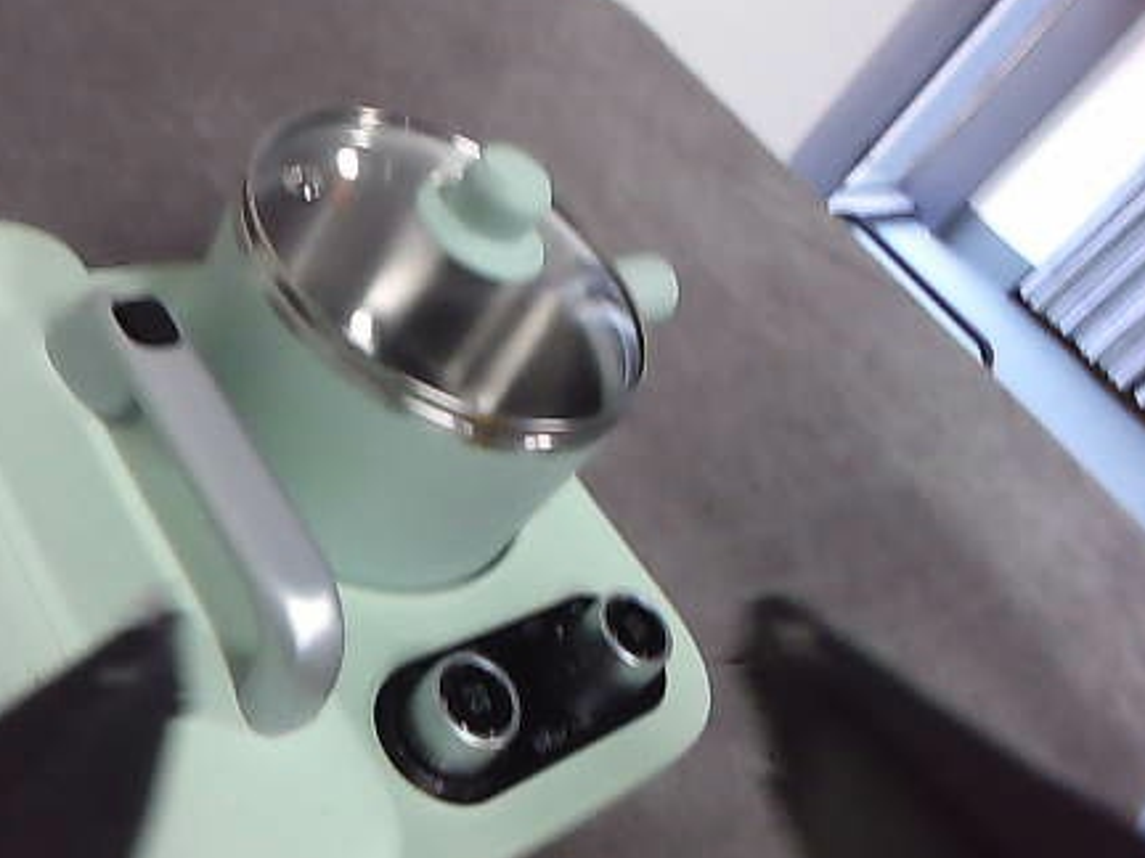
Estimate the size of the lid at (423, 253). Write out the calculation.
Actual size ≈ 15.1 cm
Edge pixels: (268, 140), (624, 399)
Apparent size = √((624 - 268)² + (399 - 140)²) = 440 px
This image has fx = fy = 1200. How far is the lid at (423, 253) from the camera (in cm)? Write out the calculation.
Depth = focal length · actual size / apparent size = 1200 · 15.1 / 440 = 41.2 cm
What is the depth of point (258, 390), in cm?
37.6
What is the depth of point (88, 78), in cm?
64.2
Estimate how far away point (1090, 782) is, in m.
0.640
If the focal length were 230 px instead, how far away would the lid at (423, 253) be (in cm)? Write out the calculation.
Depth = focal length · actual size / apparent size = 230 · 15.1 / 440 = 7.9 cm
